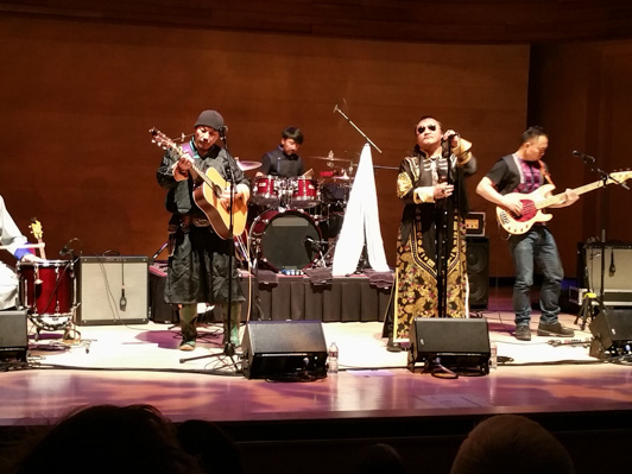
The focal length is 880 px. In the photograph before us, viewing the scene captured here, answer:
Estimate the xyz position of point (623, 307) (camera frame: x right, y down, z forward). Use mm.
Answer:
(2885, 660, 8453)

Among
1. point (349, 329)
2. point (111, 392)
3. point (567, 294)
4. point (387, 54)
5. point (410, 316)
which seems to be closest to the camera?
point (111, 392)

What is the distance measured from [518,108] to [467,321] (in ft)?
23.5

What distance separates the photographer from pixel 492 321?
8944 mm

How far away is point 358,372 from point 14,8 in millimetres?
6237

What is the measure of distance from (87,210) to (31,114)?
1.36 meters

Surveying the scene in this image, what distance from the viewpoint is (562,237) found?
12.3m

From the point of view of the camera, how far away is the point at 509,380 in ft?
18.8

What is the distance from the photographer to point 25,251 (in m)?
6.58

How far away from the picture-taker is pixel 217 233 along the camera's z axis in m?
6.39

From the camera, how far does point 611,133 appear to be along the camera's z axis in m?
12.0

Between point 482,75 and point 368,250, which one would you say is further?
point 482,75

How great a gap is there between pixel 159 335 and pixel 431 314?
244 cm

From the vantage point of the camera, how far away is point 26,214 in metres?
10.8

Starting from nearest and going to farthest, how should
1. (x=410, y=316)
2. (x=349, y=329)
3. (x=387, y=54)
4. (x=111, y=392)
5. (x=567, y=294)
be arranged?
1. (x=111, y=392)
2. (x=410, y=316)
3. (x=349, y=329)
4. (x=567, y=294)
5. (x=387, y=54)

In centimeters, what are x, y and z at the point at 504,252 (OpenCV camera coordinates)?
(265, 22, 1261)

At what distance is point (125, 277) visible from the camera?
7.84 meters

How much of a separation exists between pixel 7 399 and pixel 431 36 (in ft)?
26.2

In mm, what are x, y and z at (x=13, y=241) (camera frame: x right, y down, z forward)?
(-2267, 36, 6541)

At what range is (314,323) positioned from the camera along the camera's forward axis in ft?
18.5

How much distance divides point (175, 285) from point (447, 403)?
2.42 meters

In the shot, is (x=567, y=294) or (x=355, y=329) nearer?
(x=355, y=329)

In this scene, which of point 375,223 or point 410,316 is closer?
point 410,316
